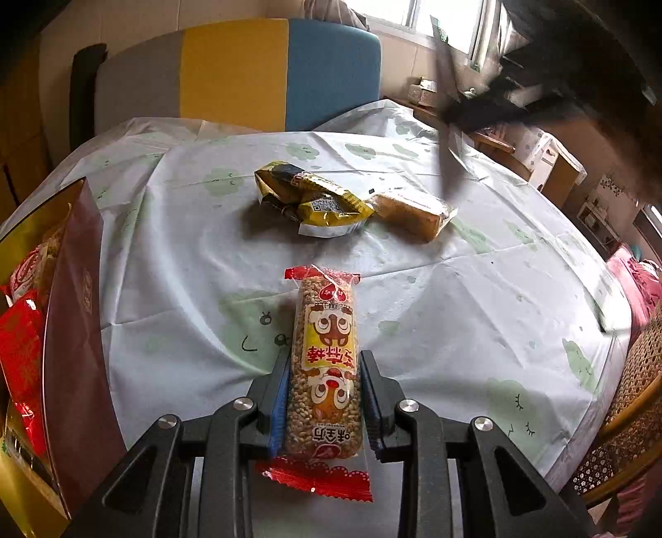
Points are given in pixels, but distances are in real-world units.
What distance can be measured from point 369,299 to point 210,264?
0.108 meters

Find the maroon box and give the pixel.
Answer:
[79, 311]

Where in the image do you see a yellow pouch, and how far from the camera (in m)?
(315, 201), 0.178 m

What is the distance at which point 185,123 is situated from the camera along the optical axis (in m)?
0.628

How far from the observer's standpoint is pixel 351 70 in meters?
0.685

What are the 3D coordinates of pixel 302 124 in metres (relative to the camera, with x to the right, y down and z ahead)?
(-0.080, -0.601, 0.785)

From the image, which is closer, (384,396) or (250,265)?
(384,396)

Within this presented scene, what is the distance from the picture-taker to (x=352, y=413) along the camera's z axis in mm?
90

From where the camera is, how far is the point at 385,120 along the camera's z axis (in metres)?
0.736

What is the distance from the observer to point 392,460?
0.065 meters

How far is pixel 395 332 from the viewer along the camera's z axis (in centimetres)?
14.5

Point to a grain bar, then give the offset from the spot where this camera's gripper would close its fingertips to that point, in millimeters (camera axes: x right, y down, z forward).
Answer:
[325, 373], offset (0, -2, -34)

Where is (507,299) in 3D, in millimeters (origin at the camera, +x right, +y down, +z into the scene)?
(158, 8, 179)

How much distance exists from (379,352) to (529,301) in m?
0.171

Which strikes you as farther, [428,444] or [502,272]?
[502,272]

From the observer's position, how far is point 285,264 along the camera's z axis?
6.67 inches

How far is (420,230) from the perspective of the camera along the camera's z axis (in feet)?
0.689

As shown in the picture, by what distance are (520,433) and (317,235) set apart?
195mm

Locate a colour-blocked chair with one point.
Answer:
[236, 70]

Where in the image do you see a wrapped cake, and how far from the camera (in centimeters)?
(414, 211), 20.8 centimeters

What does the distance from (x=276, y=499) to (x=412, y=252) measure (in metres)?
0.193

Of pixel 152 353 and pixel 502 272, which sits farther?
pixel 502 272

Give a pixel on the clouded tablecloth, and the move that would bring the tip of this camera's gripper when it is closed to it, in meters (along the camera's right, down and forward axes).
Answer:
(476, 311), offset (0.113, -0.019, 0.034)
